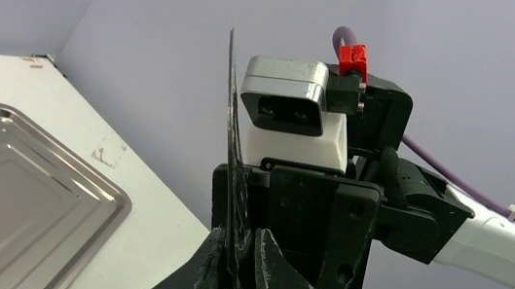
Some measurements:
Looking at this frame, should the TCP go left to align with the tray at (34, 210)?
yep
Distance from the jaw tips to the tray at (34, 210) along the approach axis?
21.1 cm
